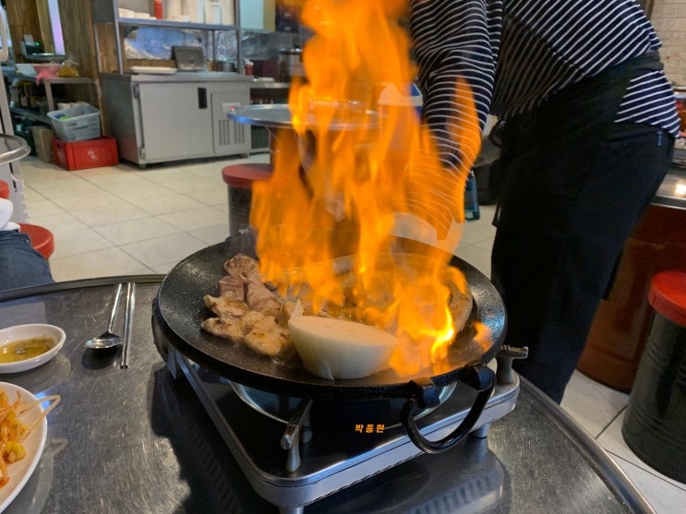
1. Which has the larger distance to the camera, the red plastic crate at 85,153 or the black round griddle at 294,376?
red plastic crate
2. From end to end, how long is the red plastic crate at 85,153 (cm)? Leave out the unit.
35.2
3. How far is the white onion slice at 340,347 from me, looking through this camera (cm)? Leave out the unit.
73.8
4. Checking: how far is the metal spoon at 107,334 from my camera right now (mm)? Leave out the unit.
1010
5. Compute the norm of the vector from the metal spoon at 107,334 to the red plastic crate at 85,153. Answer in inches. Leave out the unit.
127.1
